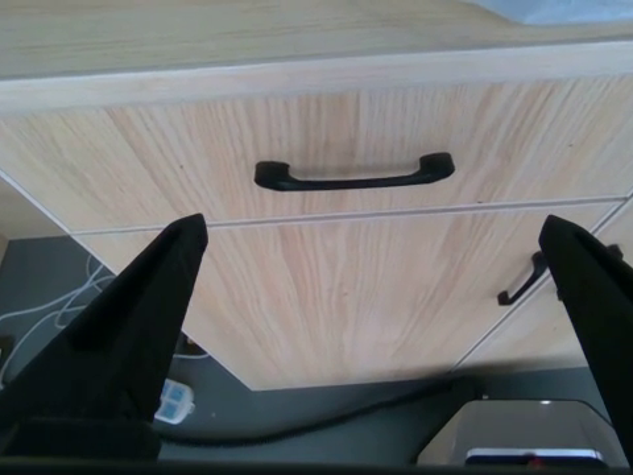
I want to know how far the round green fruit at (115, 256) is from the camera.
The camera can't see the round green fruit from here.

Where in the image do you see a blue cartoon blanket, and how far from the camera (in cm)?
I can't tell, because I don't see any blue cartoon blanket.

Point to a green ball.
The camera can't see the green ball from here.

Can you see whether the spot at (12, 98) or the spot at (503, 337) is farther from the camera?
The spot at (503, 337)

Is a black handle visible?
Yes

